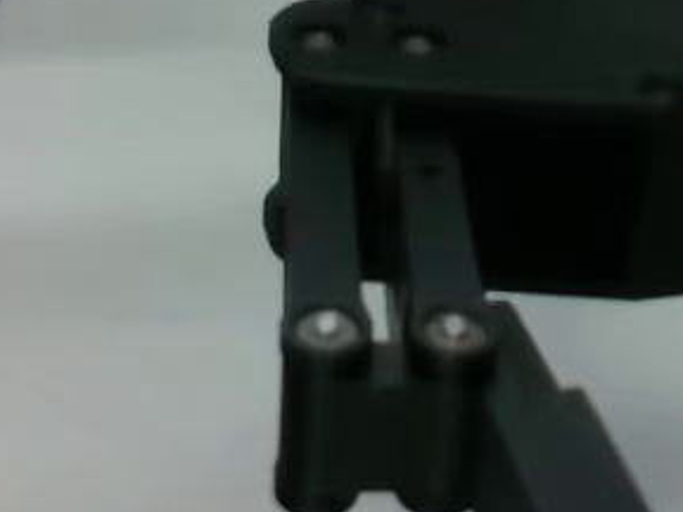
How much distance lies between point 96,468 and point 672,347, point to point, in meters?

0.180 meters

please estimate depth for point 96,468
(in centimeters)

43.4 centimeters

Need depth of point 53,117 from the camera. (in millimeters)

602 millimeters

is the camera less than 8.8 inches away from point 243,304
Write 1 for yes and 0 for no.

0

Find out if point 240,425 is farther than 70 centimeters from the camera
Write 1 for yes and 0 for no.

0

